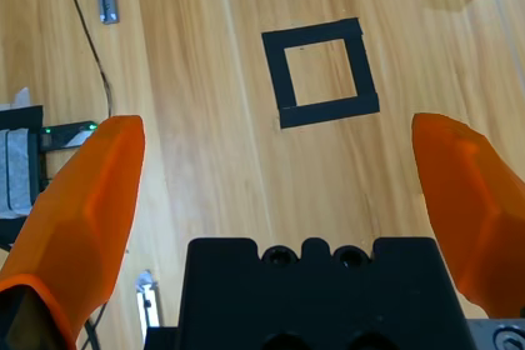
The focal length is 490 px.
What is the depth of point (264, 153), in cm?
48.1
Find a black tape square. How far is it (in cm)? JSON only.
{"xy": [294, 115], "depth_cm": 49.0}
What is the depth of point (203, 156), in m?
0.48
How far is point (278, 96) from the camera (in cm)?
49.4
